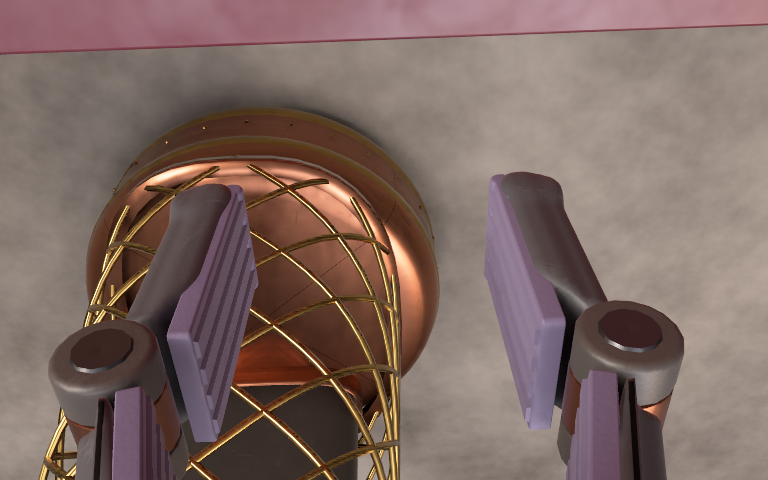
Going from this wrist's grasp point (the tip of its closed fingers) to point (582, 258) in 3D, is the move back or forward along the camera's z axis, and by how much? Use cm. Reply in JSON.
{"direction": "back", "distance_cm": 1.9}

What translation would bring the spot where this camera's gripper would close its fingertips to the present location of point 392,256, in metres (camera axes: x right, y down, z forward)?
(0.015, 0.018, 0.901)

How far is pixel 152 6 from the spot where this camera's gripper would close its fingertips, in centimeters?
22.2

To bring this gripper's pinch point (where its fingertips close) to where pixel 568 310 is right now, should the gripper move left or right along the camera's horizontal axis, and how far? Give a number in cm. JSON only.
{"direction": "right", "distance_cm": 3.1}

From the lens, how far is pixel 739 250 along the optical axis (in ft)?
4.29

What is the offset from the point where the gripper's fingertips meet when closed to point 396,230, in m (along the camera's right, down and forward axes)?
(0.021, -0.019, 0.908)

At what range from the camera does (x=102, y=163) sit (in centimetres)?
118.1

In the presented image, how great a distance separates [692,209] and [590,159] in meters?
0.22

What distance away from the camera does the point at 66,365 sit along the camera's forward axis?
0.10 metres

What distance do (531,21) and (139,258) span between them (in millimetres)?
852

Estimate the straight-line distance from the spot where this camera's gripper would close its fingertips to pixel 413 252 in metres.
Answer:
0.93

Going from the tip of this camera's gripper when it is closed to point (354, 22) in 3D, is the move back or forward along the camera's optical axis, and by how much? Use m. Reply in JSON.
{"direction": "forward", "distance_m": 0.176}

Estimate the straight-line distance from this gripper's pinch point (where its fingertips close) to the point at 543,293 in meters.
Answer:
0.04

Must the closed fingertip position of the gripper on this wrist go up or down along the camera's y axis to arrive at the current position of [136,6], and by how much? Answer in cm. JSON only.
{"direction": "up", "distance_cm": 10.5}

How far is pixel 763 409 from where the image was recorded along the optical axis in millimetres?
1546

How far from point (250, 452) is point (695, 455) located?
1089mm

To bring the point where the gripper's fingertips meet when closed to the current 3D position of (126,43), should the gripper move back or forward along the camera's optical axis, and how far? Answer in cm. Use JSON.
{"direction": "forward", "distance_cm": 17.9}

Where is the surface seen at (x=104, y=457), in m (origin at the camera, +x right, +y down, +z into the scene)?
(-0.034, 0.026, 0.087)

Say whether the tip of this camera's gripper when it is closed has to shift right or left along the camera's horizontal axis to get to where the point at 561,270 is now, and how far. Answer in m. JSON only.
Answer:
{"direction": "right", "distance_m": 0.031}

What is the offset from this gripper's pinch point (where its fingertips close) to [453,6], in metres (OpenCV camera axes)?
(0.033, -0.106, 0.173)
